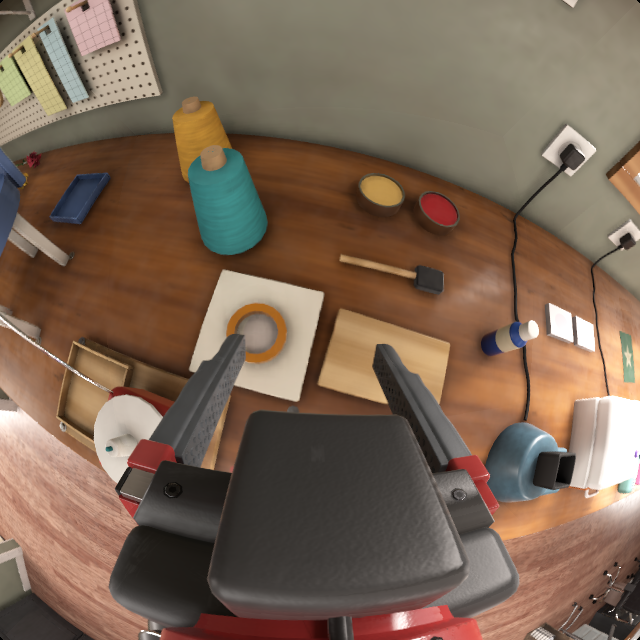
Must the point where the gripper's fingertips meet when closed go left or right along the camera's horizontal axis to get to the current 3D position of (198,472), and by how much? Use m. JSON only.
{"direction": "left", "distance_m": 0.023}

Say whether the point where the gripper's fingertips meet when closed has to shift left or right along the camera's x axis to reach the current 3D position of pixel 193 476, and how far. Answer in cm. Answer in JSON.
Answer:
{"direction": "left", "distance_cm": 2.4}

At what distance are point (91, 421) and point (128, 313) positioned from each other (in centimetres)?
16.6

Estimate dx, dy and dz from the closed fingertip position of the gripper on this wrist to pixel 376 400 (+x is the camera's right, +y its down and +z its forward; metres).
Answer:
(0.074, 0.077, 0.143)

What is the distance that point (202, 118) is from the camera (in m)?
0.280

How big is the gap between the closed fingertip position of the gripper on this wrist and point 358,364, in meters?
0.165

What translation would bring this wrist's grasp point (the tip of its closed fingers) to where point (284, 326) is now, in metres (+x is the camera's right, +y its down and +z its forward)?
(-0.035, -0.012, 0.146)

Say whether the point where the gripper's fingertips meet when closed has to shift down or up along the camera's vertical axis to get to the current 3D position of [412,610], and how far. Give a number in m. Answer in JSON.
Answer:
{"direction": "down", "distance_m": 0.024}

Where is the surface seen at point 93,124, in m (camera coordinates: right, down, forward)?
(-0.573, -0.494, 0.382)

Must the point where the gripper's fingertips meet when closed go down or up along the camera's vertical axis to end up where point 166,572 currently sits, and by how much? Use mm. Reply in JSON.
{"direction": "down", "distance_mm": 25}

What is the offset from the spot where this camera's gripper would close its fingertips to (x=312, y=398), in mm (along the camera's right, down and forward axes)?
(-3, 74, 148)

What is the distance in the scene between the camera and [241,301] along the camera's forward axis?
330mm

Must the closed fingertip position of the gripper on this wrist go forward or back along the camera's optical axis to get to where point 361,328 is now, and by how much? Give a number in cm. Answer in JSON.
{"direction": "forward", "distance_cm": 16.6}

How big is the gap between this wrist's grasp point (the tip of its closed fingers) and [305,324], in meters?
0.162

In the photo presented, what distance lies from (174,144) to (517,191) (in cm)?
70.8

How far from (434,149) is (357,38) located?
0.239 m

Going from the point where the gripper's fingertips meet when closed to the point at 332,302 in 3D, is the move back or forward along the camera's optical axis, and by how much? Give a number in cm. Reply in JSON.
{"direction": "forward", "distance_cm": 18.5}

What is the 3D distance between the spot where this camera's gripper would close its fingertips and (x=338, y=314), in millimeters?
174

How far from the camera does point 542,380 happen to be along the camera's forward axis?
34.7cm

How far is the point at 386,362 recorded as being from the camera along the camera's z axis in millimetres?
144
